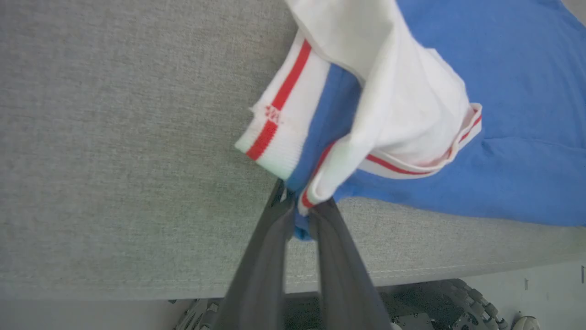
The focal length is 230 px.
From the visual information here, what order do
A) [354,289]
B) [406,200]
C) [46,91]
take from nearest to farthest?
1. [354,289]
2. [46,91]
3. [406,200]

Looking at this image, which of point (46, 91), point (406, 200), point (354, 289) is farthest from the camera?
point (406, 200)

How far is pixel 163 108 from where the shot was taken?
0.362 feet

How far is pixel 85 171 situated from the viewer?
0.10 m

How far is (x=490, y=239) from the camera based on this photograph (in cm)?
20.0

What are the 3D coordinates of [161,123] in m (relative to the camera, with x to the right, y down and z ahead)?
(-0.064, -0.017, 0.110)

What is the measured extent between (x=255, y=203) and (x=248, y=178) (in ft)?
0.05

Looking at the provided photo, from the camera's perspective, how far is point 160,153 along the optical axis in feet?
0.36

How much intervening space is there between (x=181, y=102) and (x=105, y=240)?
0.256ft

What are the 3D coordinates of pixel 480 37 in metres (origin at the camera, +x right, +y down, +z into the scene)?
(0.140, -0.089, 0.161)

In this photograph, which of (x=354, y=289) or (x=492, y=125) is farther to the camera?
(x=492, y=125)

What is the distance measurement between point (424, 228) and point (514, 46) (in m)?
0.16

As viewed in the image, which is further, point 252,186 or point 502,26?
point 502,26

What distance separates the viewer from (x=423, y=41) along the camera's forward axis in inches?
5.76

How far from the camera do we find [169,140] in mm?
111

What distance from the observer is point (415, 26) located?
14.3 centimetres

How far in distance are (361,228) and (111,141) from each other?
0.505ft

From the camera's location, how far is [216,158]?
0.386ft

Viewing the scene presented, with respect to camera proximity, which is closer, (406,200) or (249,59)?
(249,59)

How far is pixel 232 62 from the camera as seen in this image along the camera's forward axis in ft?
0.39

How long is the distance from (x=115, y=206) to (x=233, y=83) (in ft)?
0.28

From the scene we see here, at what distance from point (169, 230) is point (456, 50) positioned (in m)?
0.22

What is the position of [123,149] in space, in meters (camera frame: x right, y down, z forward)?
(-0.080, -0.004, 0.106)
